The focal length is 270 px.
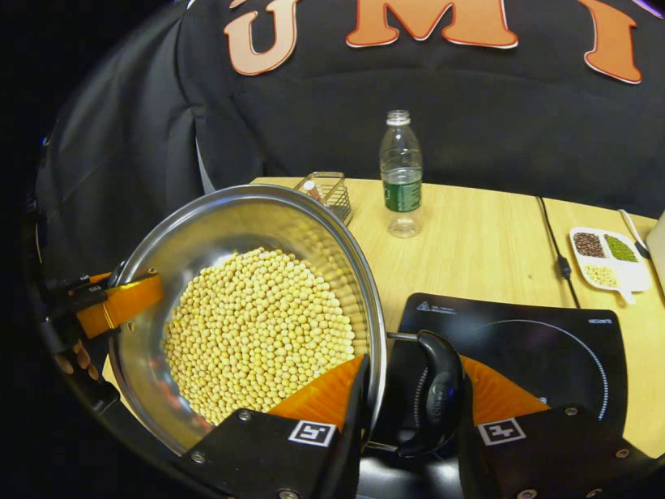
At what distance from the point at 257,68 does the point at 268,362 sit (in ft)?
2.571

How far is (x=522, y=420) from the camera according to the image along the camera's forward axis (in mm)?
53

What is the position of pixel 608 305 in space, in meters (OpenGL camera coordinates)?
(0.404, -0.107, -0.220)

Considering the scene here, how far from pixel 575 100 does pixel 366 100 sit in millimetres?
497

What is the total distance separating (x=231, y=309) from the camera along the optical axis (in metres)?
0.240

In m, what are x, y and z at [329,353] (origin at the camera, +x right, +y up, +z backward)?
(-0.007, -0.093, -0.195)

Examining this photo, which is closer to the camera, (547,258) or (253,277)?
(253,277)

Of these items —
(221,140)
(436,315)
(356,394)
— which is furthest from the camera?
(221,140)

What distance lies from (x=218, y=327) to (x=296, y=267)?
0.346 feet

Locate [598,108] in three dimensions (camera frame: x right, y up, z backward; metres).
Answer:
(0.545, 0.369, -0.258)

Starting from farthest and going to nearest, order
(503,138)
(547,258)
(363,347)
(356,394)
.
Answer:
(503,138) > (547,258) > (363,347) > (356,394)

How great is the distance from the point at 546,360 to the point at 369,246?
1.140ft

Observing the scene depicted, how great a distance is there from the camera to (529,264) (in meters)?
0.342

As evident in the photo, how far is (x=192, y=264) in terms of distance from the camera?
265mm

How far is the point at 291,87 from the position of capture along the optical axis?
574mm

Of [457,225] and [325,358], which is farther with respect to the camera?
[457,225]

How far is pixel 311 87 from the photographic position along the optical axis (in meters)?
0.552

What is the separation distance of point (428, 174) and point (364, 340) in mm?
579

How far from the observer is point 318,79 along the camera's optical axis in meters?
0.528

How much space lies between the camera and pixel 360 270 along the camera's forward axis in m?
0.153

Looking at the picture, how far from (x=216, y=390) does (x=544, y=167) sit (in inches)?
29.82

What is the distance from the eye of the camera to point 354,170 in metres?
0.707
